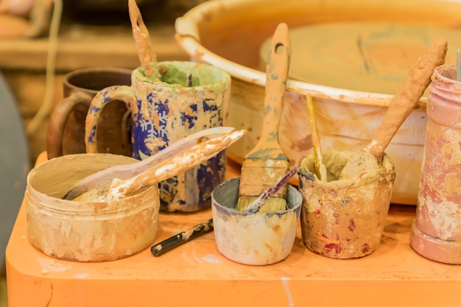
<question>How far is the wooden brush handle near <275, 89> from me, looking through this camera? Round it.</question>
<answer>about 32 inches</answer>
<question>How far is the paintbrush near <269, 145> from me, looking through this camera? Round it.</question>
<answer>about 31 inches</answer>
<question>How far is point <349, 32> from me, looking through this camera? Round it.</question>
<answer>about 41 inches</answer>
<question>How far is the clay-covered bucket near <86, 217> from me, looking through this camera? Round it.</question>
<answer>about 28 inches</answer>
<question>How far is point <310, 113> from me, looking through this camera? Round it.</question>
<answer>about 31 inches</answer>
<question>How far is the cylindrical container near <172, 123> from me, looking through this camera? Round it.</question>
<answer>about 31 inches</answer>
